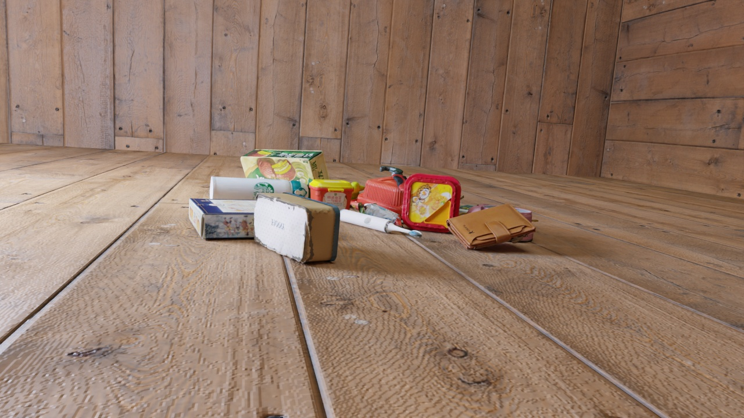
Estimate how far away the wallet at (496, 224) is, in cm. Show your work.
Edge pixels: (455, 236), (527, 219)
True size across the line of sight ~ 13.5 cm
Size in the image = sqrt((527 - 455)**2 + (236 - 219)**2) = 74 px
Focal length ~ 530 px
Distance from the camera = focal length * true size / size in the image = 530 * 13.5 / 74 = 96.7 cm
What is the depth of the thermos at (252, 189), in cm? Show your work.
Edge pixels: (209, 187), (307, 190)
True size across the line of sight ~ 23.0 cm
Size in the image = sqrt((307 - 209)**2 + (190 - 187)**2) = 98 px
Distance from the camera = focal length * true size / size in the image = 530 * 23.0 / 98 = 124.4 cm
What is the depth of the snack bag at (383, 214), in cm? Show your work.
Edge pixels: (358, 204), (401, 219)
True size across the line of sight ~ 9.4 cm
Size in the image = sqrt((401 - 358)**2 + (219 - 204)**2) = 46 px
Distance from the camera = focal length * true size / size in the image = 530 * 9.4 / 46 = 108.3 cm
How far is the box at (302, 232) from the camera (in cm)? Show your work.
Edge pixels: (253, 226), (339, 226)
True size across the line of sight ~ 13.1 cm
Size in the image = 339 - 253 = 86 px
Distance from the camera = focal length * true size / size in the image = 530 * 13.1 / 86 = 80.7 cm
